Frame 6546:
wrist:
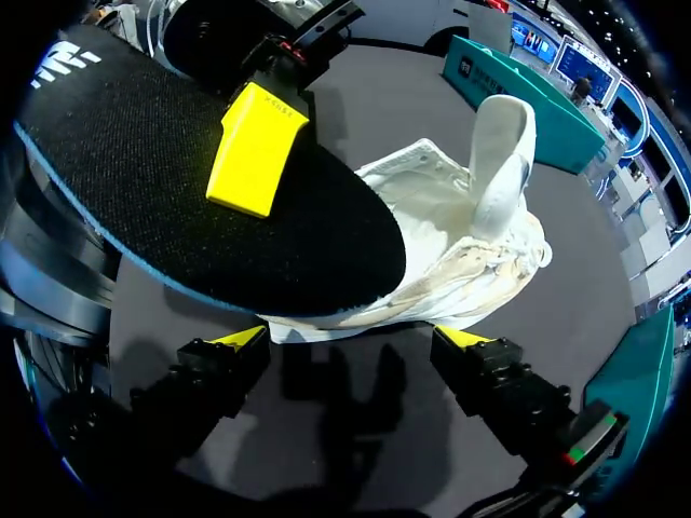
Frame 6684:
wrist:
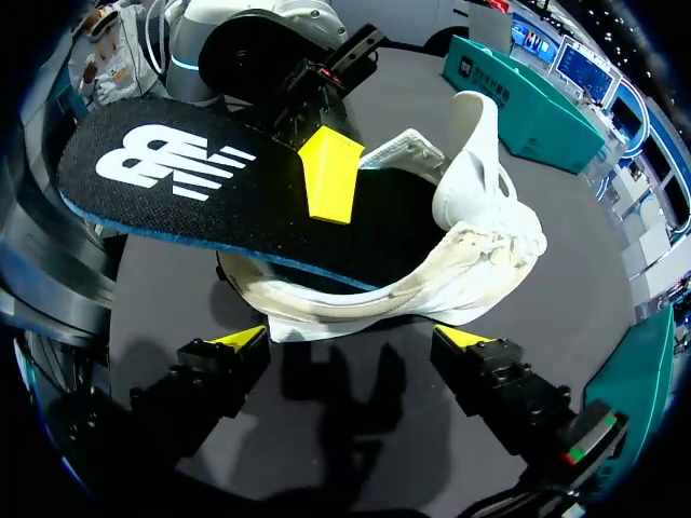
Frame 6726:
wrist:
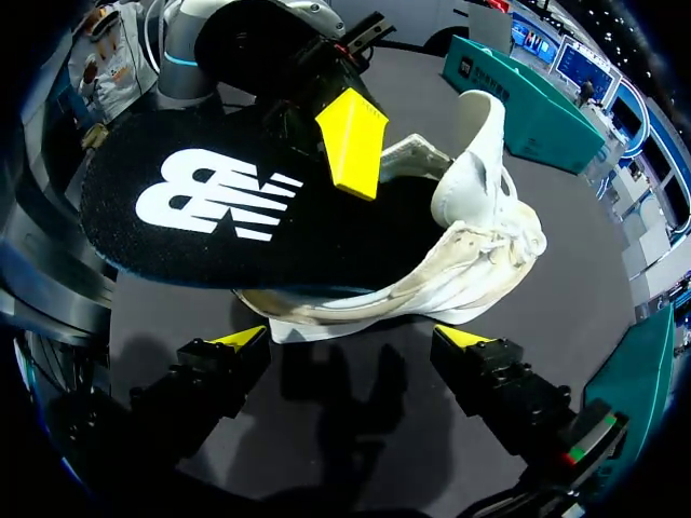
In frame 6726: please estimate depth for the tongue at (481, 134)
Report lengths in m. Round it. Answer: 0.07 m
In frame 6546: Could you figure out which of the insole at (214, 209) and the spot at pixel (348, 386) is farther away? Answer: The spot at pixel (348, 386)
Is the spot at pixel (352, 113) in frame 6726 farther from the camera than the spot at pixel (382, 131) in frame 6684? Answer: No
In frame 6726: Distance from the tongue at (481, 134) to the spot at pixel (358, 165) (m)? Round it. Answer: 0.05 m
